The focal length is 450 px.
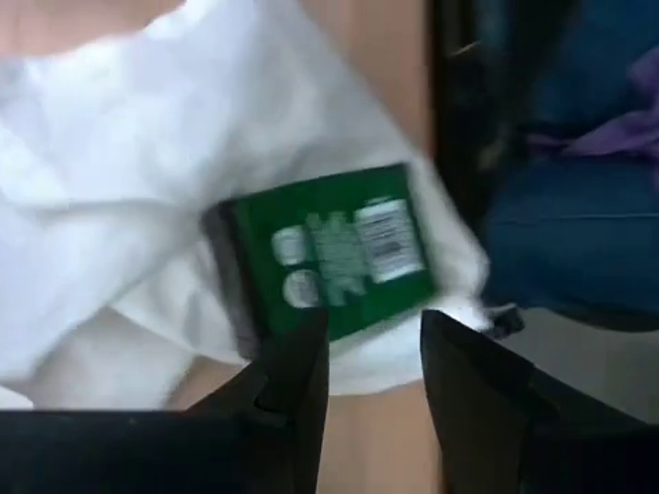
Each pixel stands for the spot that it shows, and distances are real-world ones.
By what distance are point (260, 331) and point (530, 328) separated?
51.19 inches

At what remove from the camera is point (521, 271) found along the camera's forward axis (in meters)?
0.568

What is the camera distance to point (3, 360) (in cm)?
14.0

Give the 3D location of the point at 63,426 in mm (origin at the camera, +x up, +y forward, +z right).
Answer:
(-14, 34, -21)

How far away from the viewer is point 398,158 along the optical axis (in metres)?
0.206

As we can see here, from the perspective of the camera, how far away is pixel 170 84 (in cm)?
15.3

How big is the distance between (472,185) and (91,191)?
18.3 centimetres

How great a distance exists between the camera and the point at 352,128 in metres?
0.194

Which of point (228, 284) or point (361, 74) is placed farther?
point (361, 74)

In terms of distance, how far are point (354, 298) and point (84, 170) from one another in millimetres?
98

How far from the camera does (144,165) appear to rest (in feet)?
0.465

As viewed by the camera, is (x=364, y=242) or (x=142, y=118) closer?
(x=142, y=118)

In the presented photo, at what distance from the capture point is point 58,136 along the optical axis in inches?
5.38

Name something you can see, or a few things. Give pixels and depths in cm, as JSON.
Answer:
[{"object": "bag", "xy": [72, 233], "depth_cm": 13.7}, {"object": "tin", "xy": [324, 262], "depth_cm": 15.9}]

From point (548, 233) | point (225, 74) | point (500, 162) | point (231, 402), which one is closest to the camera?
point (231, 402)

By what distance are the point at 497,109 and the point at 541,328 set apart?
1.239 meters

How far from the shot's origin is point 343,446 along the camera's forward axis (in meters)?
0.206

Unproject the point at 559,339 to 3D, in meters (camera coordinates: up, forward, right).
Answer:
(-0.275, 1.316, 0.680)
